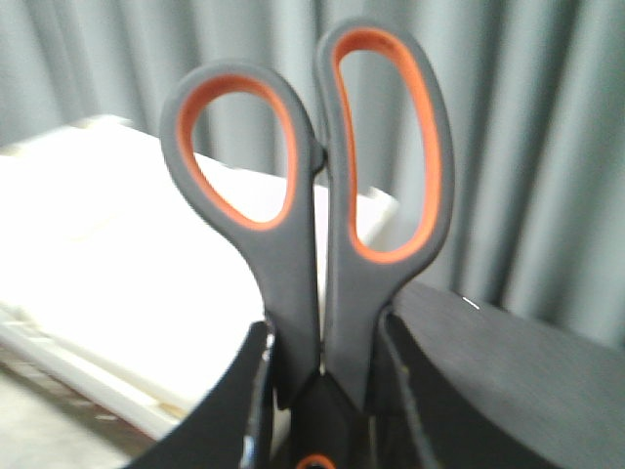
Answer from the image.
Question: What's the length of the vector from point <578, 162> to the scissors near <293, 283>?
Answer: A string stretched from point <578, 162> to the scissors near <293, 283> would measure 50.9 cm.

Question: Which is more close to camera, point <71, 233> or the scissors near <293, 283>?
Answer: Weighing point <71, 233> against the scissors near <293, 283> for camera distance, the nearer is the scissors near <293, 283>.

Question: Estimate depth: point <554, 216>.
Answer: The camera sees point <554, 216> at a depth of 57.1 cm.

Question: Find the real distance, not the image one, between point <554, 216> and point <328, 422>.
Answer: From point <554, 216> to point <328, 422> it is 54.6 cm.

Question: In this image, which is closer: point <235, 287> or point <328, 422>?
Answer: Between point <235, 287> and point <328, 422>, the lens is nearest to point <328, 422>.

